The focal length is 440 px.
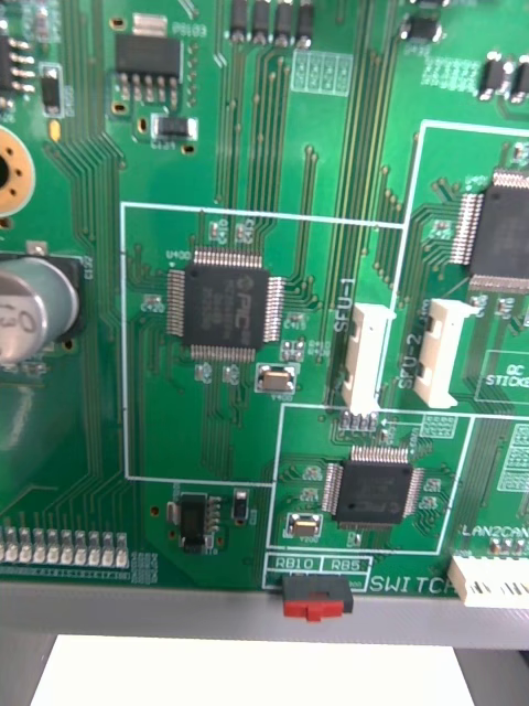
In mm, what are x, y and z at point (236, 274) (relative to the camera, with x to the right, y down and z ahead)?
(-3, -9, 51)

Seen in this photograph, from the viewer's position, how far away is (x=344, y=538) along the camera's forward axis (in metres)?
0.065

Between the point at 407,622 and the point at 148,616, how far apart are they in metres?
0.042

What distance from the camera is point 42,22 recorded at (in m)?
0.043

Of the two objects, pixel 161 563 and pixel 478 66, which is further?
pixel 161 563

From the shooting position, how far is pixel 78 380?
55mm

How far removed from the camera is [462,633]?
2.84 inches

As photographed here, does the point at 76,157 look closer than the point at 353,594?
Yes

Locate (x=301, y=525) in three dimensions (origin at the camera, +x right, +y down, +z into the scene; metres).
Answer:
(0.006, 0.025, 0.063)

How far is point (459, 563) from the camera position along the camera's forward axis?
66 millimetres

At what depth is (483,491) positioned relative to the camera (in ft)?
0.205

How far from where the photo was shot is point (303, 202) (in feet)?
0.161

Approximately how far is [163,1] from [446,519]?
7.4 cm

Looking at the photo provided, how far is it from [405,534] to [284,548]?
0.060 ft

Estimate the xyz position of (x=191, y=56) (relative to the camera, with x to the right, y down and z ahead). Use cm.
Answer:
(-0.7, -3.1, 4.4)

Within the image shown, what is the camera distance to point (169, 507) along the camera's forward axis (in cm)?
6.2

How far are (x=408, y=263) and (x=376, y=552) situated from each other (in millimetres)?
43

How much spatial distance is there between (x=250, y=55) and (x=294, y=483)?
0.052 m

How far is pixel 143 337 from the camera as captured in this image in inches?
2.11
